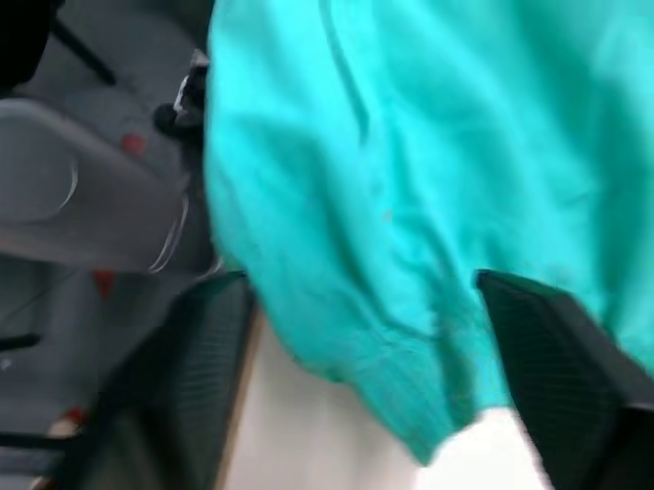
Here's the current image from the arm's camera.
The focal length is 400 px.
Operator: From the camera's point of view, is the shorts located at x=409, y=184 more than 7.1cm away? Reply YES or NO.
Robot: YES
